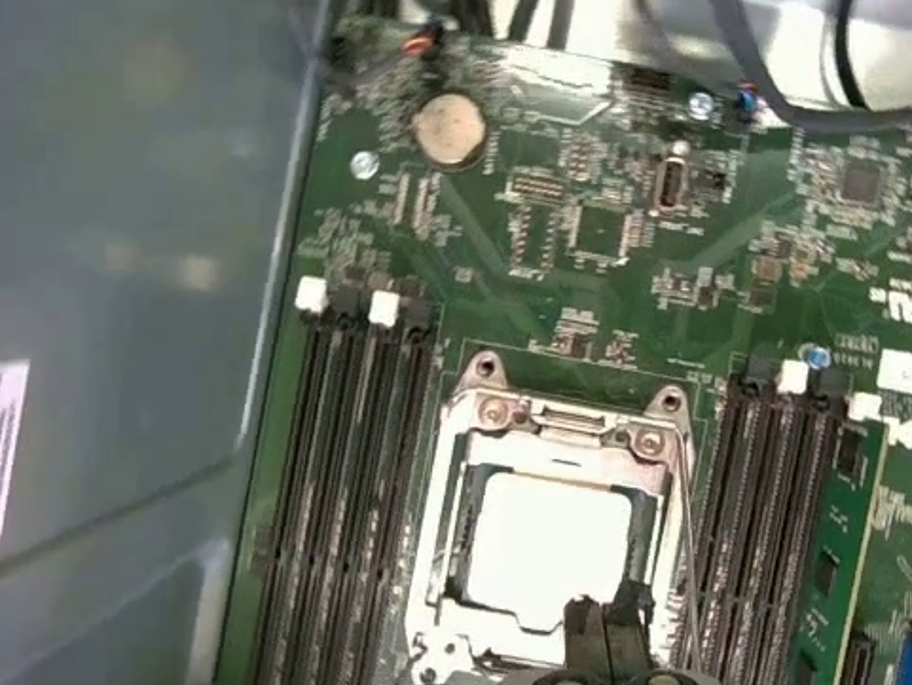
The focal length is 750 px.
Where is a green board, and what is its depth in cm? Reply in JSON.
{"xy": [600, 238], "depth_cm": 22.6}
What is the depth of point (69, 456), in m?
0.14
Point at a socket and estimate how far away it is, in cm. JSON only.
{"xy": [562, 424], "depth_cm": 22.0}
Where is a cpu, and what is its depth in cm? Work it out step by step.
Position in the image: (547, 547)
Endpoints: (475, 537), (622, 574)
Size in pixels = sqrt((622 - 475)^2 + (574 - 537)^2) = 152 px
Real size: about 4.4 cm
Distance = focal length * real size / size in pixels = 750 * 4.4 / 152 = 21.7 cm
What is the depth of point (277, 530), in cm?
22.2
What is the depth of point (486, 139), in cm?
22.4
